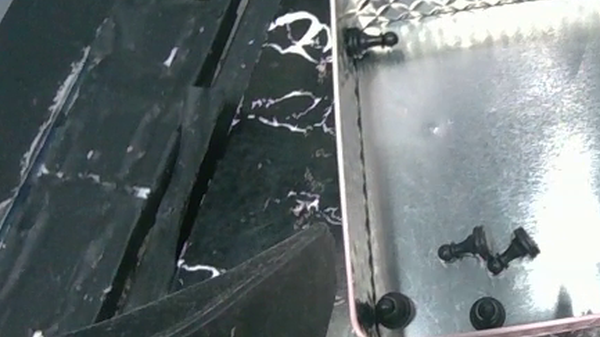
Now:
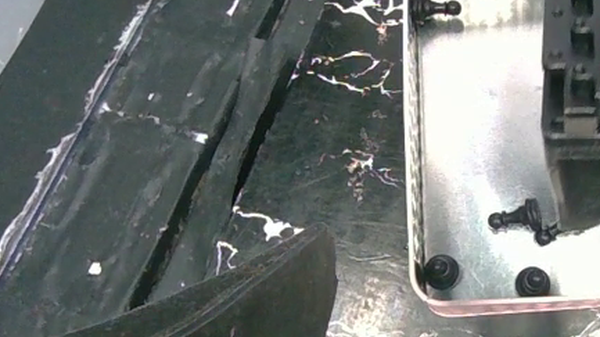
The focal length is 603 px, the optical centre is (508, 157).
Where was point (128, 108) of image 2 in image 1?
[66, 169]
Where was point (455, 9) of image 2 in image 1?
[391, 40]
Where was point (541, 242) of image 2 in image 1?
[493, 270]
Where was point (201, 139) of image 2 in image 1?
[143, 194]
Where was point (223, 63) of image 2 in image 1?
[163, 114]
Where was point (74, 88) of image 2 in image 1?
[9, 153]
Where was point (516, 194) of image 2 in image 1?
[465, 223]
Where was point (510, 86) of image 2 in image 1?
[454, 113]
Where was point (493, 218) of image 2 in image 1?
[443, 250]
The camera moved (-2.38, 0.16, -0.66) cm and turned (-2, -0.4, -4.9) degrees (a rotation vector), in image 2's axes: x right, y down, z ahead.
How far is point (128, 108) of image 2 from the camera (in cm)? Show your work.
In image 1: (66, 169)
Lens distortion: too large to triangulate
Estimated depth ~ 31.0 cm
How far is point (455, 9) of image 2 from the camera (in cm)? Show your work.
In image 1: (391, 40)
Lens distortion: small
Without the rotation = (391, 40) rotated by (2, 0.4, 4.9) degrees = (406, 9)
Shift in x = 406 - 455 = -49 px
Pixels from centre = 406 - 508 = -102 px
Depth = (focal length * move right - pixels from centre * move ahead) / shift = (603 * (-2.38) - (-102) * (-0.66)) / (-49) = (-1435.14 - 67.32) / (-49) = -1502.46 / (-49) = 30.7 cm
